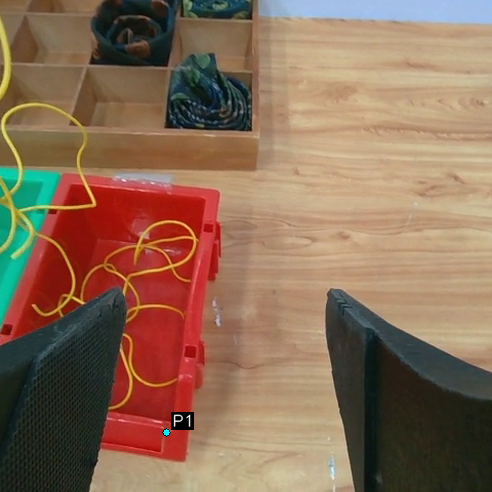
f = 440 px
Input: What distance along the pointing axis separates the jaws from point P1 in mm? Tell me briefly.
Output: Approx. 5 millimeters.
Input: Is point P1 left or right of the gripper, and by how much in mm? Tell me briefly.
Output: Should be 42 millimeters to the left.
